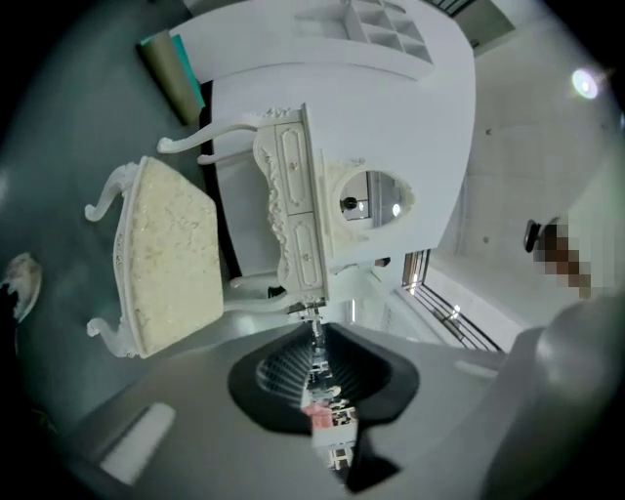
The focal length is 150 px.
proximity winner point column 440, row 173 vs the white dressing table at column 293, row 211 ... the white dressing table at column 293, row 211
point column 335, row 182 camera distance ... 100.3 centimeters
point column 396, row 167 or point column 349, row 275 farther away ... point column 349, row 275
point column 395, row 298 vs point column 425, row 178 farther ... point column 395, row 298
